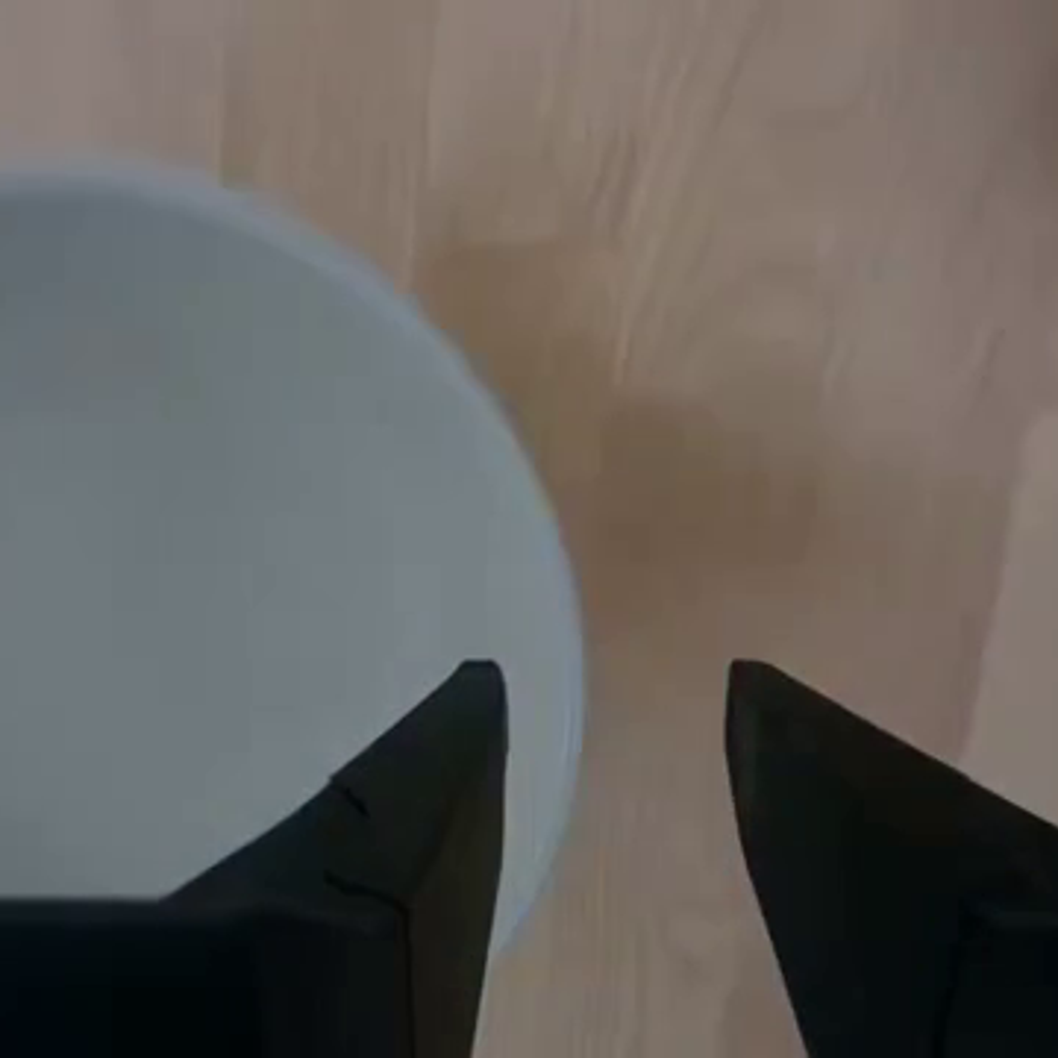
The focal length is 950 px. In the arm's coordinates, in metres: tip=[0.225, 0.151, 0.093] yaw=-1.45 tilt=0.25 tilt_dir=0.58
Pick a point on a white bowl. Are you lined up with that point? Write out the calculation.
White bowl: at (86, 518)
Where the gripper would land: (642, 568)
Error right in the picture ≈ -0.116 m
Error up in the picture ≈ 0.012 m
Picture right, in the arm's axes = (cos(yaw), sin(yaw)) = (cos(-1.45), sin(-1.45)) = (0.121, -0.993)
Picture up, in the arm's axes = (-sin(yaw), cos(yaw)) = (0.993, 0.121)
Move = error right * picture right + error up * picture up = -0.116 * (0.121, -0.993) + 0.012 * (0.993, 0.121) = (-0.002, 0.117) m
New position = tip + move = (0.225, 0.151) + (-0.002, 0.117) = (0.223, 0.268) m
Length of the move = sqrt((-0.002)^2 + 0.117^2) = 0.117 m
Lined up (within 0.02 m)? 0.117 >= 0.02, so no
